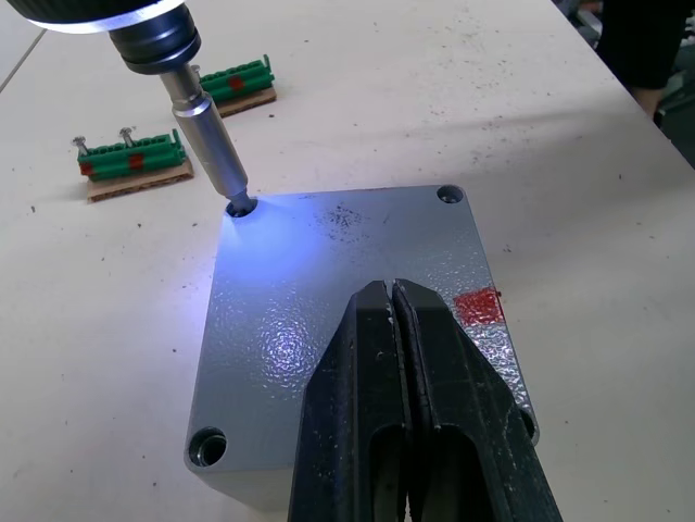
Question: Which one is more in the foreground, the point at <538, 251> or the point at <413, 203>?
A) the point at <538, 251> B) the point at <413, 203>
Answer: B)

Question: Tell me how far into the scene the point at <48, 353> sits, measured from the camera.
A) 15.8 centimeters B) 32.3 centimeters
Answer: A)

Question: If I'm looking through this camera, how far away is the point at <172, 183>?
A) 21.1 centimeters B) 35.2 centimeters
Answer: A)

Question: How far off is the point at <591, 300> from whoever took this picture?
A) 24.2 centimeters B) 16.6 centimeters
Answer: B)

